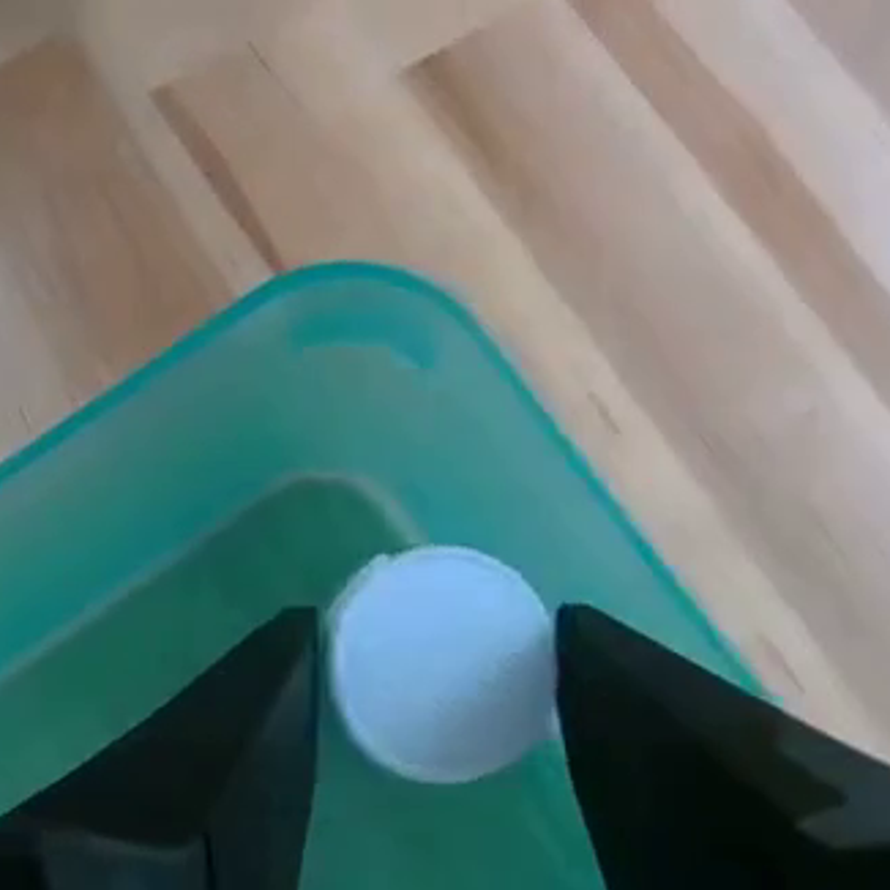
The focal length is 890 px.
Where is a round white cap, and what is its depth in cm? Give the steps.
Pixel: (440, 667)
Edge pixels: (440, 547), (440, 782)
Size in the image = 782 − 547 = 235 px
True size ≈ 2.5 cm
Distance from the camera = focal length × true size / size in the image = 890 × 2.5 / 235 = 9.5 cm
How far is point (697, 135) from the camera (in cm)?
18.8
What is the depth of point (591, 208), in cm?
18.2
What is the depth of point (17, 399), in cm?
16.5
